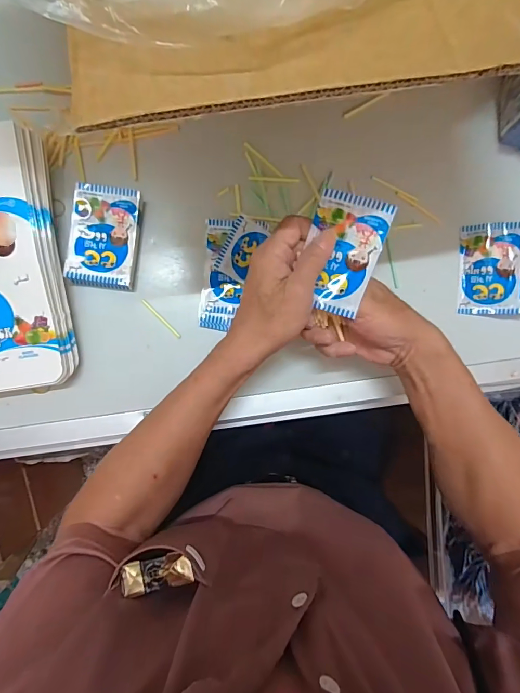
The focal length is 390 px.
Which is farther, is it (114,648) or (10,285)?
(10,285)

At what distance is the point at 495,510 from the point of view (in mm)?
348

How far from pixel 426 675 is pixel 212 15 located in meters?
0.341

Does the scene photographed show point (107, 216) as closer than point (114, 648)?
No

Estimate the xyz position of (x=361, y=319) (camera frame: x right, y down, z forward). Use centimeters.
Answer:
(8.8, -2.4, 34.1)

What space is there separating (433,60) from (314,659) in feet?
1.073

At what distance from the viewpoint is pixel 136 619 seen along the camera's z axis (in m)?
0.258

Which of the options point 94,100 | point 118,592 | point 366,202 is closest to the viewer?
point 94,100

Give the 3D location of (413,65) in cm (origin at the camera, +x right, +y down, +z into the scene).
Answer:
(8.1, -14.8, 20.7)

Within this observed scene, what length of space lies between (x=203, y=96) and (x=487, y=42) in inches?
6.18

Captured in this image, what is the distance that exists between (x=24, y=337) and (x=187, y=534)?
0.252m

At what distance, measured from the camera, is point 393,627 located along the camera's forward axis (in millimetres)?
234

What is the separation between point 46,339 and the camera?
39.7cm

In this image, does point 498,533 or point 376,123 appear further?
point 376,123

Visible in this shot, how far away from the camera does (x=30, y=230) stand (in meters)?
0.385

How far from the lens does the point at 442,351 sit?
1.175ft

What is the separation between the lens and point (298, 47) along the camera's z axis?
0.694 ft

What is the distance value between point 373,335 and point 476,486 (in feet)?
0.558

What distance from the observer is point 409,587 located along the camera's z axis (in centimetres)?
27.4

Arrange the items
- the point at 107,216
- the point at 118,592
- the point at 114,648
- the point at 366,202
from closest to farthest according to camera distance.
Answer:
1. the point at 114,648
2. the point at 118,592
3. the point at 366,202
4. the point at 107,216

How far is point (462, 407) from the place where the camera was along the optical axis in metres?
0.360

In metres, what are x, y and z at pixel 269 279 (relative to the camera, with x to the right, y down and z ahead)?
(0.008, -0.055, 0.326)

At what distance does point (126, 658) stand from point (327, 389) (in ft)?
0.993
